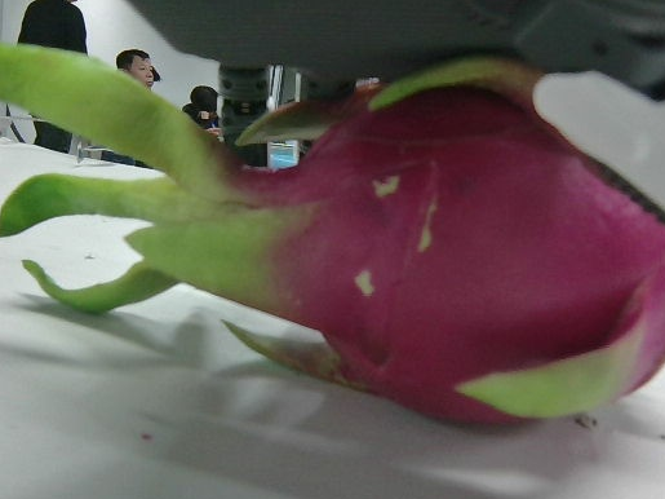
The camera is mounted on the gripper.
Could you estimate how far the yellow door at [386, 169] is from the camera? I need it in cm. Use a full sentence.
This photo doesn't show any yellow door.

Checking: how far is the fruit at [470, 272] from my camera right now? I need it in cm. Use a full sentence.
From the lens, the fruit at [470, 272] is about 12.1 cm away.

how far away is the spot at pixel [502, 273] from the camera in this shot
I need it in cm. Use a full sentence.
The spot at pixel [502, 273] appears at a camera distance of 12.0 cm.

How far apart are the spot at pixel [452, 186] and the spot at pixel [453, 322] in real space, point to point? I need it in cm. Use a full sentence.
The Euclidean distance from the spot at pixel [452, 186] to the spot at pixel [453, 322] measures 3.1 cm.

